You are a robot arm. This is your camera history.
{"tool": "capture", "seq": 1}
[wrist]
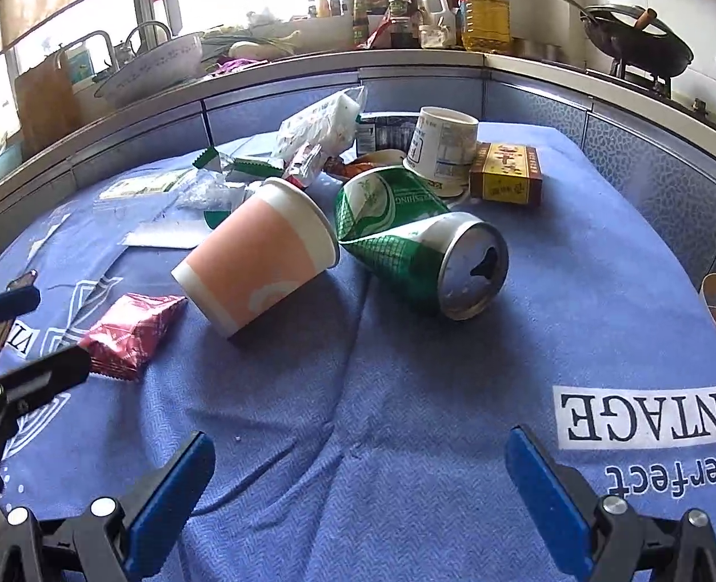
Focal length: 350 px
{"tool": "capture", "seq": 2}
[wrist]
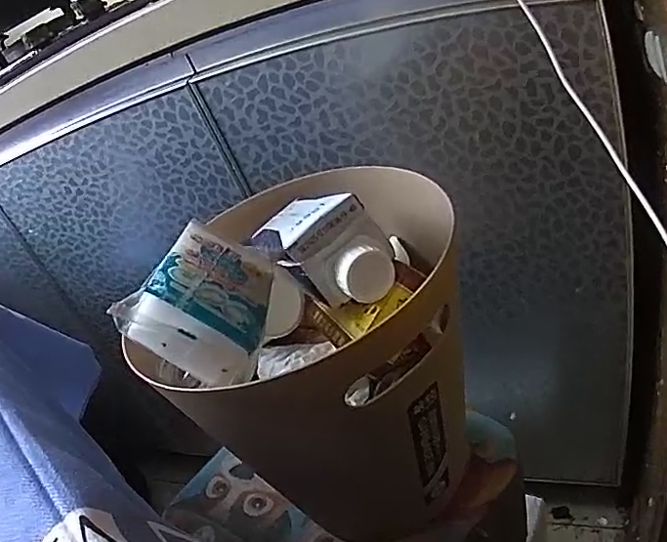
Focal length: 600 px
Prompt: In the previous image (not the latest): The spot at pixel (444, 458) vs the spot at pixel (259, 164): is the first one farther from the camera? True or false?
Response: false

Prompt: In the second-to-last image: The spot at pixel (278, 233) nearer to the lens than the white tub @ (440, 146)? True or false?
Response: true

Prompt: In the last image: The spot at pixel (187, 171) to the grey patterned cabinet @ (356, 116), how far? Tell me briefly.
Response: Estimated: 194 millimeters.

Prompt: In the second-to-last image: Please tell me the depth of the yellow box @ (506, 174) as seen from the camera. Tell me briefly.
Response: Roughly 246 millimeters from the viewpoint.

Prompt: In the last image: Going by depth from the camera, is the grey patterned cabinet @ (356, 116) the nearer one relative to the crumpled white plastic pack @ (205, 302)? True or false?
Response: false

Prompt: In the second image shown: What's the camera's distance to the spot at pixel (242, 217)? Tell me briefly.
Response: Somewhere near 439 millimeters.

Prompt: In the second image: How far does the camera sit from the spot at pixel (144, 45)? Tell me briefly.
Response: I'd estimate 513 millimeters.

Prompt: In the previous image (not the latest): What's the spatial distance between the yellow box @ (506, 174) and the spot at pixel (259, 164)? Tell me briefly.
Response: About 199 millimeters.

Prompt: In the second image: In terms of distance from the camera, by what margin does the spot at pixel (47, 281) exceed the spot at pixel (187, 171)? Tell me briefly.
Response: I'd say 188 millimeters.

